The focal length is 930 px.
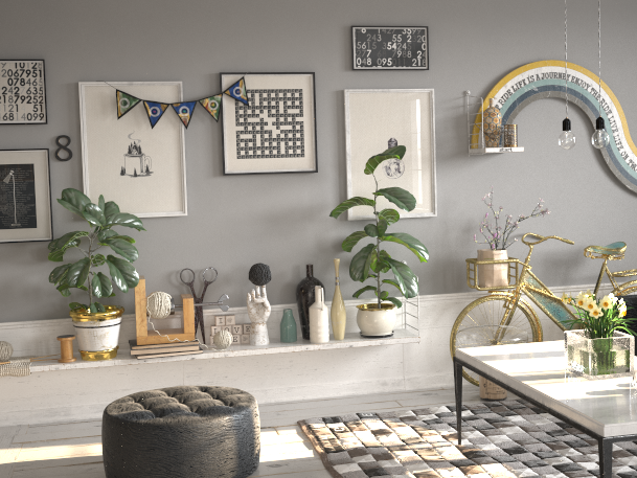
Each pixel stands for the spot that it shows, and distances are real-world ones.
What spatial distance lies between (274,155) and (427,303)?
4.45 ft

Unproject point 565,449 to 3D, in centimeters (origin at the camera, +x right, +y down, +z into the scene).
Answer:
(120, 102, 449)

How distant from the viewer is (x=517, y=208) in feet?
19.6

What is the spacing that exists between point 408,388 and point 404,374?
0.29ft

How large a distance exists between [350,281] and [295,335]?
0.51 meters

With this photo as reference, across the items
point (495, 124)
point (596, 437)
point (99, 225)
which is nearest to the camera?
point (596, 437)

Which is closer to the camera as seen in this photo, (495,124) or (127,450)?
(127,450)

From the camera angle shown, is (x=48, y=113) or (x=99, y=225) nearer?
(x=99, y=225)

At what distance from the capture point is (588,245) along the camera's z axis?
20.0 ft

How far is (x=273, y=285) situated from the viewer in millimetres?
5655

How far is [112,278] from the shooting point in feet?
16.7

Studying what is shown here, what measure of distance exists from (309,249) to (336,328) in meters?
0.53

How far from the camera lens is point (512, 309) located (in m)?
5.75

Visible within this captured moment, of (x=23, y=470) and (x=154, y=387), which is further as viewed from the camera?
(x=154, y=387)

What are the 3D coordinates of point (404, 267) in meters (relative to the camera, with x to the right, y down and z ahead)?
(0.51, 0.17, 5.52)

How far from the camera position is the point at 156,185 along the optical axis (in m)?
5.44

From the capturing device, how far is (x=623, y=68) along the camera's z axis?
606cm

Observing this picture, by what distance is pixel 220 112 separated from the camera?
217 inches

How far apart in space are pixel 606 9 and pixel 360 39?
1696mm

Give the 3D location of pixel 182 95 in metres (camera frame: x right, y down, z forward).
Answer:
(-0.79, -0.84, 5.43)

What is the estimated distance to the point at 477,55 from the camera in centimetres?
583

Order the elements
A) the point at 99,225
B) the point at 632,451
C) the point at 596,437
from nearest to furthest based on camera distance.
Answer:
1. the point at 596,437
2. the point at 632,451
3. the point at 99,225

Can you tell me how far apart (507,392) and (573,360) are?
1824 millimetres
